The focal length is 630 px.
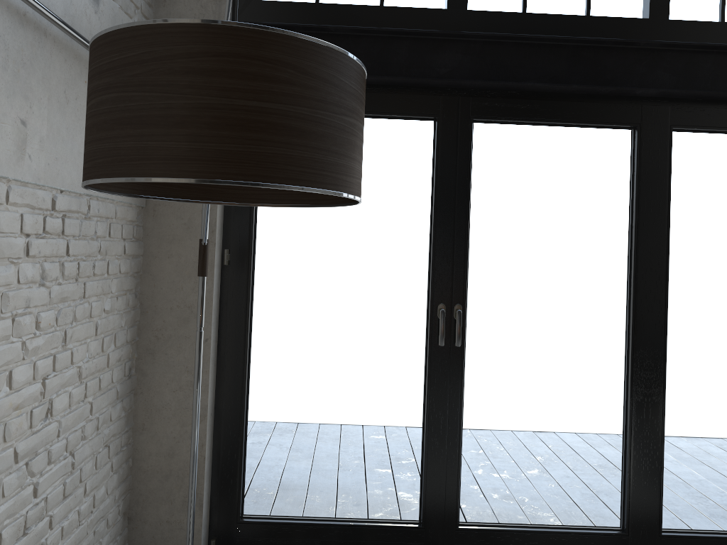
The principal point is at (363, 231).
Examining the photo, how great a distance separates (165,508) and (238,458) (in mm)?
392

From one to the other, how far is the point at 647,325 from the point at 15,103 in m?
2.87

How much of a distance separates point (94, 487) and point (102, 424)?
0.24 metres

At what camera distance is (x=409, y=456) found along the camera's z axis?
4.81m

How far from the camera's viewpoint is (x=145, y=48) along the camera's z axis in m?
1.05

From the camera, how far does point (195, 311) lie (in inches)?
116

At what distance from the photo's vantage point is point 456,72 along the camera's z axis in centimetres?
310

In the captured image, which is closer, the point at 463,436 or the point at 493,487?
the point at 493,487

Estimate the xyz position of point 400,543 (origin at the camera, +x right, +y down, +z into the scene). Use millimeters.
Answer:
(179, 1522, 3068)

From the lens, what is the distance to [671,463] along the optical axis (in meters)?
4.91

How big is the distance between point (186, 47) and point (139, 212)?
2.03 m

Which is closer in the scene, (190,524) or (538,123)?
(190,524)

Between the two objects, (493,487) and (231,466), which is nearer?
(231,466)

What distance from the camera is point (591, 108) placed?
315 centimetres

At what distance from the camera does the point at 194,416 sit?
258 centimetres

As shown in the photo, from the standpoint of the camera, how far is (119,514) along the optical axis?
279cm

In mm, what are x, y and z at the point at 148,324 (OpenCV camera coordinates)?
(-1007, 436, 2947)

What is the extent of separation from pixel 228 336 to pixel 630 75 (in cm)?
236

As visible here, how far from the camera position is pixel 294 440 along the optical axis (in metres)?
5.09

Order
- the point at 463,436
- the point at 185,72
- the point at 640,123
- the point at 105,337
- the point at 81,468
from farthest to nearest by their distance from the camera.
the point at 463,436 > the point at 640,123 > the point at 105,337 > the point at 81,468 > the point at 185,72

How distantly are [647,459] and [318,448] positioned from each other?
259cm

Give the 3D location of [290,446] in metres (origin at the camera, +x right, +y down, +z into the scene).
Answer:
(-0.57, 1.69, 4.95)

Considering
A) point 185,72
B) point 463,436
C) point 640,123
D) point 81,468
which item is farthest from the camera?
point 463,436
